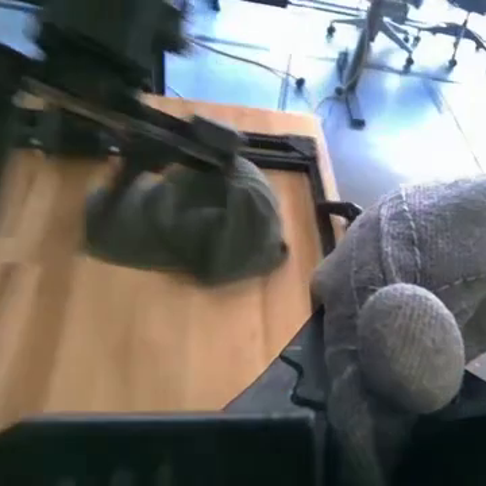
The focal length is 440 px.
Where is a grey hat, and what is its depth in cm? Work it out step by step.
Pixel: (192, 223)
Endpoints: (86, 242), (277, 213)
Apparent span = sqrt((277 - 86)^2 + (242 - 213)^2) = 193 px
Real span ≈ 25.0 cm
Depth = focal length * real span / apparent span = 440 * 25.0 / 193 = 57.0 cm
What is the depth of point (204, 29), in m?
2.907
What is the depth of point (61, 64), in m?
0.230
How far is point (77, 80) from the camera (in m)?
0.235
